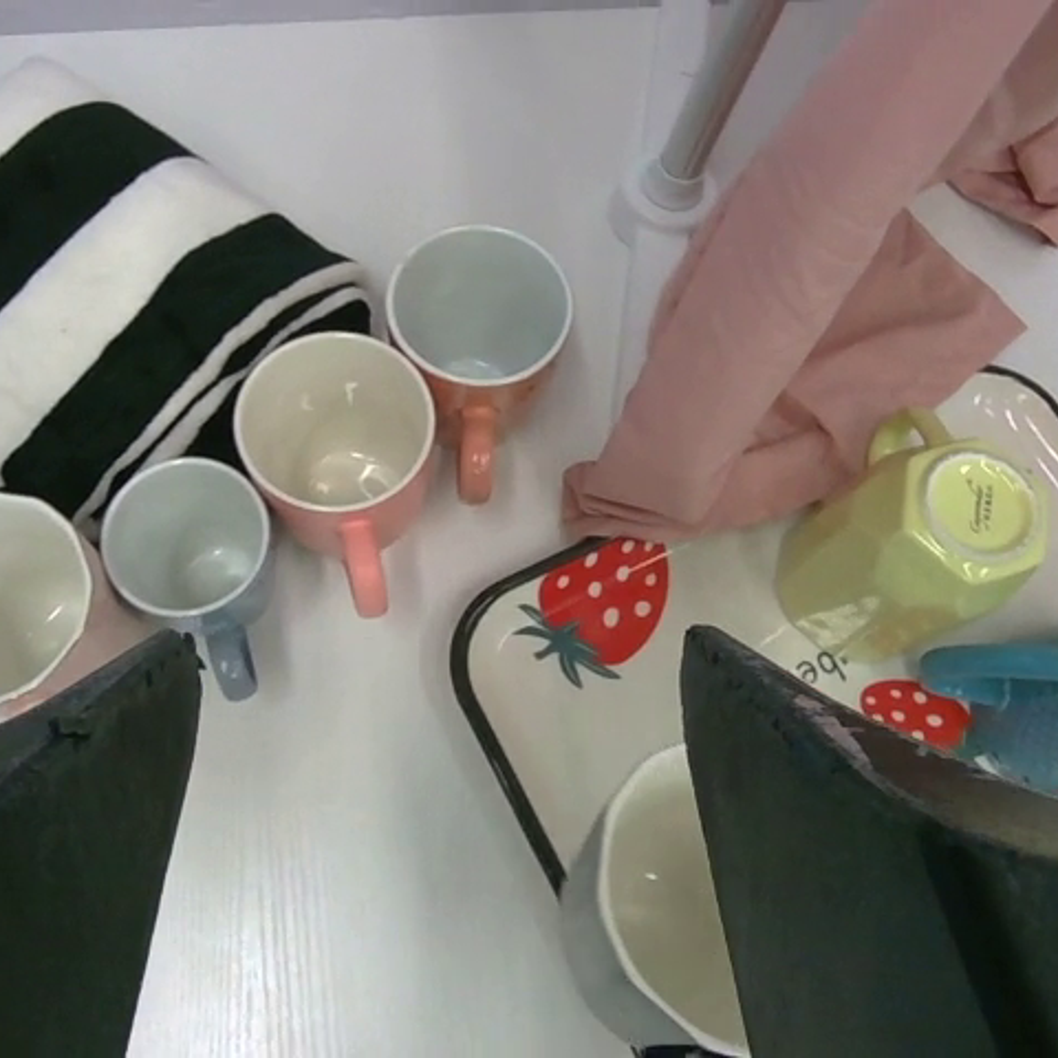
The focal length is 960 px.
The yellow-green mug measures 7.3 cm across.
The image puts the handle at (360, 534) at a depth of 38.9 cm.
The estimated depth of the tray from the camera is 45.2 cm.
